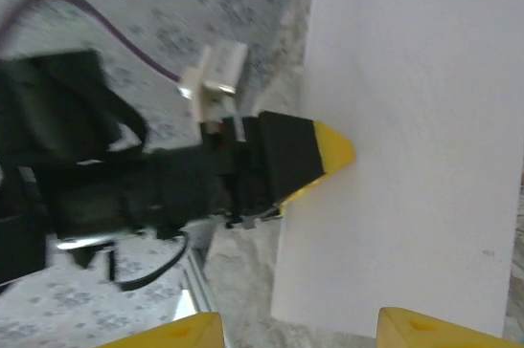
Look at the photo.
<question>Determine if the end effector, advanced 90 mm along its pointing direction, would still be short of the paper at <421, 49>. Answer yes or no.</question>
<answer>Yes.</answer>
<question>Is it an upward or downward move in the gripper's image to point at the paper at <421, 49>?</question>
<answer>Up, in the camera frame.</answer>
<question>Is the paper at <421, 49> leftward or rightward of the gripper?</question>
<answer>Right, I think.</answer>
